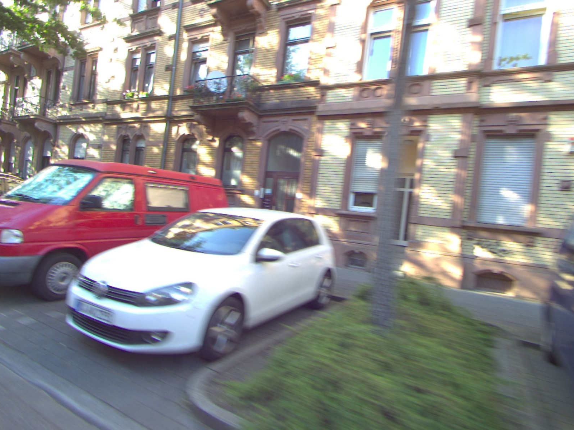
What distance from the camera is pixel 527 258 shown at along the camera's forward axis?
8.32 meters

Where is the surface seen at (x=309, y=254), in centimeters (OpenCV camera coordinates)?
(32, 55, 509)

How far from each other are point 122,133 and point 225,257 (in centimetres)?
1404

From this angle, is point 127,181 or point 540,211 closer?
point 127,181

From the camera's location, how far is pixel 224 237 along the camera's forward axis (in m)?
5.36

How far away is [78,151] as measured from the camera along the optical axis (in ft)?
57.1

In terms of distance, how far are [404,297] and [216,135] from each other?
33.3ft

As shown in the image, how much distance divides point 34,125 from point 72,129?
197cm

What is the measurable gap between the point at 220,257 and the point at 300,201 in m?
7.63

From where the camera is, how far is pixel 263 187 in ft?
39.8

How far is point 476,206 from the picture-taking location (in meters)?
8.94

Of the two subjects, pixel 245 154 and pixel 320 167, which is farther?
pixel 245 154

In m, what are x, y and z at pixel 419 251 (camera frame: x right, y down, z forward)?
(3.41, 0.90, 9.19)

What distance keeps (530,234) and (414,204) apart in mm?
2612

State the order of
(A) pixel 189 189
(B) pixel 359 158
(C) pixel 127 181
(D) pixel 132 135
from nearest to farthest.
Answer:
1. (C) pixel 127 181
2. (A) pixel 189 189
3. (B) pixel 359 158
4. (D) pixel 132 135

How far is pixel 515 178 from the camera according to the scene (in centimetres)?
873

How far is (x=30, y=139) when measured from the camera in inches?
785

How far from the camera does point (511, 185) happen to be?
8747 millimetres

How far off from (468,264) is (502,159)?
265 centimetres

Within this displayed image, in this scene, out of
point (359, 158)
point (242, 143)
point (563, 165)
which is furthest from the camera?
point (242, 143)

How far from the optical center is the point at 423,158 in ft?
30.9

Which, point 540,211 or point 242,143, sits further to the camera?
point 242,143

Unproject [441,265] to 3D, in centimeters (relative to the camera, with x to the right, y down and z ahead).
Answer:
(384, 122, 888)
